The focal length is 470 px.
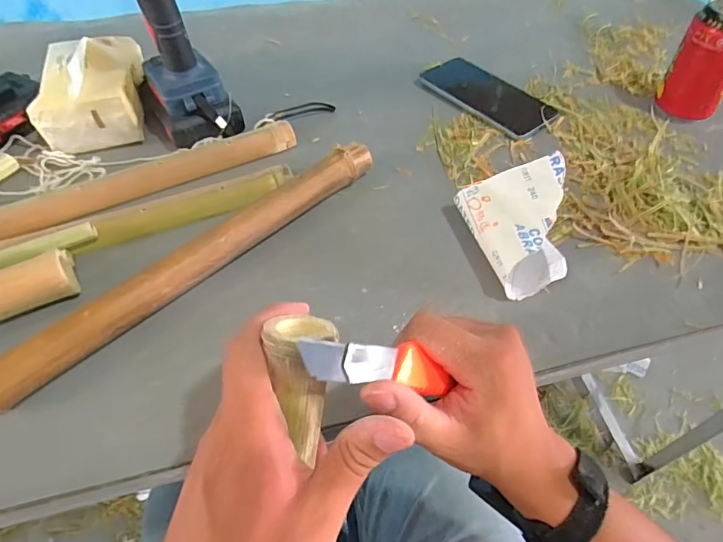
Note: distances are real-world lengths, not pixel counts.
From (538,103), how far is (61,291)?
19.39 inches

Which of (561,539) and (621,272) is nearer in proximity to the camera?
(561,539)

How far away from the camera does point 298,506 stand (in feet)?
0.666

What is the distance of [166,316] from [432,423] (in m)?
0.232

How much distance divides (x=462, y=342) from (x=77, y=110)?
1.437 ft

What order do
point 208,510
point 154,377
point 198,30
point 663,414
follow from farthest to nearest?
point 663,414 > point 198,30 > point 154,377 > point 208,510

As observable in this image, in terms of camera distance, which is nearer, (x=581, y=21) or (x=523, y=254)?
(x=523, y=254)

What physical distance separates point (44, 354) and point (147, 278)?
8.0cm

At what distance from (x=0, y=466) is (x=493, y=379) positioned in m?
0.313

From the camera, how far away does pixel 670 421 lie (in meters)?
1.139

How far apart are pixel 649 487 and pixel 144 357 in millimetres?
1168

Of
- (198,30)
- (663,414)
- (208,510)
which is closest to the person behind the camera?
(208,510)

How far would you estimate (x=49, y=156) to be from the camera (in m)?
0.481

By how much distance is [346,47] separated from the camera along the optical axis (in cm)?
62.6

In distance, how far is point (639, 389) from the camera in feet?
3.905

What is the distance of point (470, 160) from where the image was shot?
1.557 ft

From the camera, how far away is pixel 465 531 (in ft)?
1.586

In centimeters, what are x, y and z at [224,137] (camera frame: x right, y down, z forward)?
(-14.0, -13.8, 49.6)

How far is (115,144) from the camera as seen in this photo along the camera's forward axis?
0.504 meters

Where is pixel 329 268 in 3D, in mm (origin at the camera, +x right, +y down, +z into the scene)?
(-26, -2, 399)

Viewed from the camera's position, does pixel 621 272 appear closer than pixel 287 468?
No

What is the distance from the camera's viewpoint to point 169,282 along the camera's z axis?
366 millimetres

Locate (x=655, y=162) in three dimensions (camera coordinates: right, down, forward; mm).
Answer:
(299, -110, 456)
